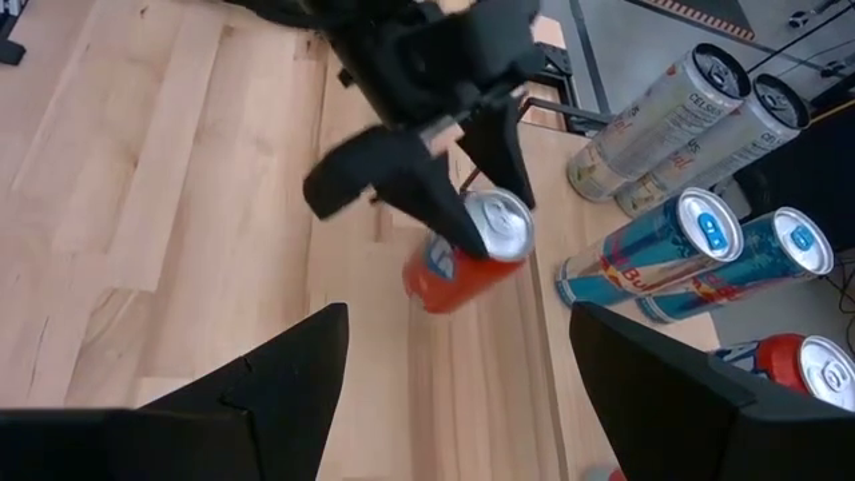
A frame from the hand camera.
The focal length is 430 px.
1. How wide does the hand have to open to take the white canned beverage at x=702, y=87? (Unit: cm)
I'd put it at 5.2 cm.
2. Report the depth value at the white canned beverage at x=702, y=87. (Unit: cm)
Its depth is about 31.4 cm.
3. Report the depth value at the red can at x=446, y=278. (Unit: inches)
Its depth is about 12.2 in.
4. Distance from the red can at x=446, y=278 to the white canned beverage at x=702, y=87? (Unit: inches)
9.2 in or so.
